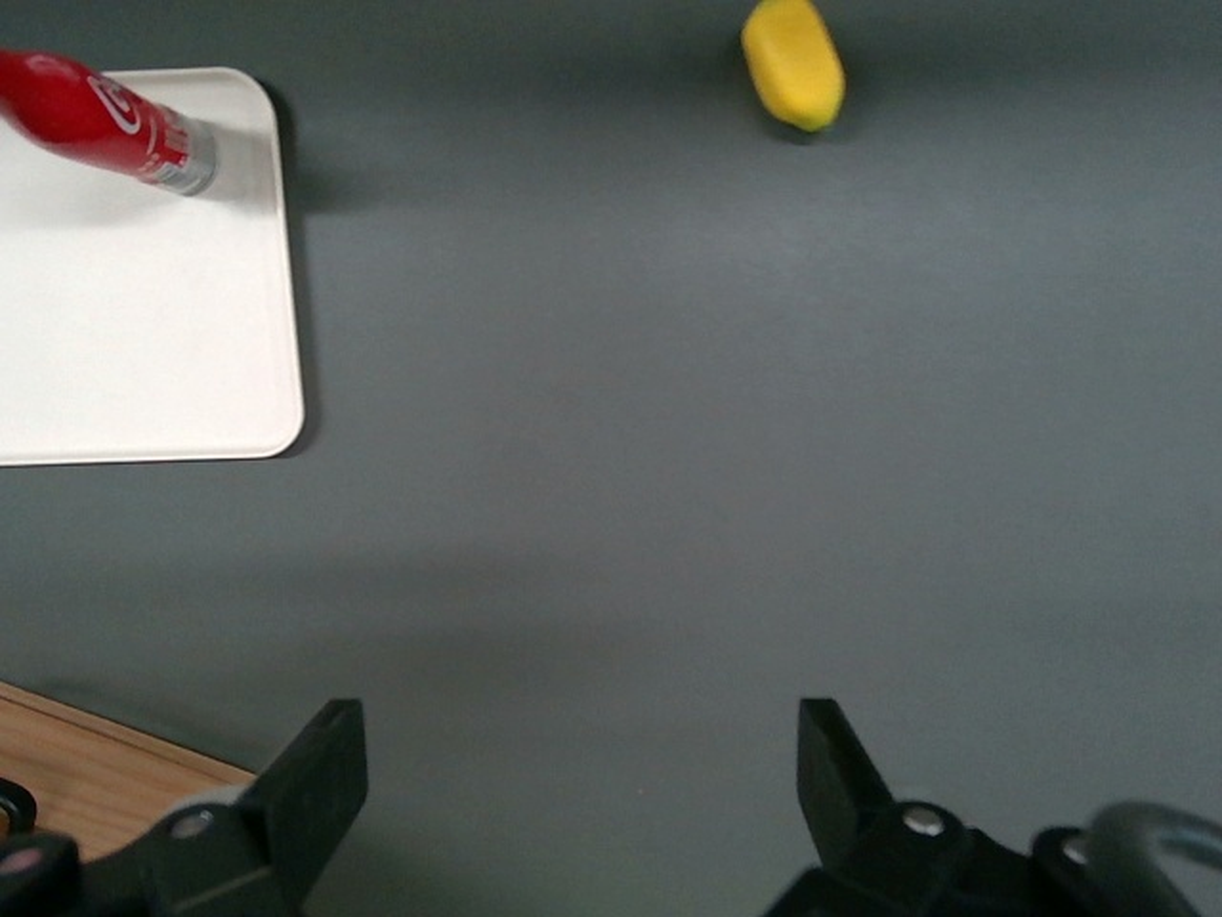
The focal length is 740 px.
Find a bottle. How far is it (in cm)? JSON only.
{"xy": [65, 106], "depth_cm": 38.7}
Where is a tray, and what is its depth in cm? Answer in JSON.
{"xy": [149, 329], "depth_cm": 52.6}
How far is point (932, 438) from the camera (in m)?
0.53
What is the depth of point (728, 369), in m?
0.53
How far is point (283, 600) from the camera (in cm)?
54.9
